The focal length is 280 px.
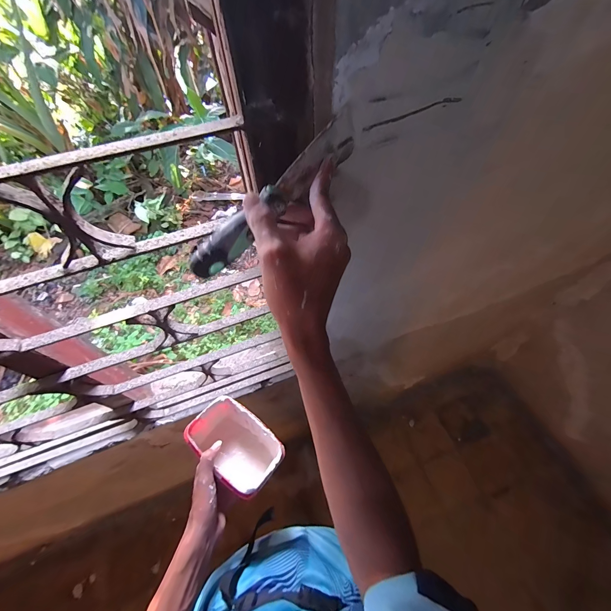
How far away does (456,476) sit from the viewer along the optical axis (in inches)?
57.13

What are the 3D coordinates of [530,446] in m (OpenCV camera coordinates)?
(1.095, 0.683, 1.382)

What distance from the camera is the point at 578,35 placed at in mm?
278

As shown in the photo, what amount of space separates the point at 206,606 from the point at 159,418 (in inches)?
15.58

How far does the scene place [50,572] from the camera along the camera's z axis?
121.3 centimetres

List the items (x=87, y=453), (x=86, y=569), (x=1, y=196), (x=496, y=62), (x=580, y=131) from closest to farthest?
(x=1, y=196), (x=496, y=62), (x=580, y=131), (x=87, y=453), (x=86, y=569)

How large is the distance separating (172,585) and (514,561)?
5.222 feet

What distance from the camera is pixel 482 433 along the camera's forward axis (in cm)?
148.7

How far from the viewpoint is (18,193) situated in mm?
236

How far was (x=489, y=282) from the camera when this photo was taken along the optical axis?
75.6cm

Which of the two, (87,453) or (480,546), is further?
(480,546)

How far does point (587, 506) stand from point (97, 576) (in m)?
2.164

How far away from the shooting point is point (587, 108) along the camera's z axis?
0.369 m

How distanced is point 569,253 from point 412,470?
1237mm

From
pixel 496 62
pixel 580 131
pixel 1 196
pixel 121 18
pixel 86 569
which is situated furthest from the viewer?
pixel 121 18

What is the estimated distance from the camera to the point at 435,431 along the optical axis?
1.513 metres

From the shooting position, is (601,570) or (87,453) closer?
(87,453)

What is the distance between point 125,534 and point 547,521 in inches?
73.82

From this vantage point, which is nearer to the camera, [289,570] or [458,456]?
[289,570]

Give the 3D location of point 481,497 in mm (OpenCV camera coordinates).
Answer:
(856, 936, 1387)

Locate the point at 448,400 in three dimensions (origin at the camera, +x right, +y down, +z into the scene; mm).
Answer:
(775, 516, 1538)

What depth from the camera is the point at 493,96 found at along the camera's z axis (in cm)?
29.5

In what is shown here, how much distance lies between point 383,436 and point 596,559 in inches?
34.47
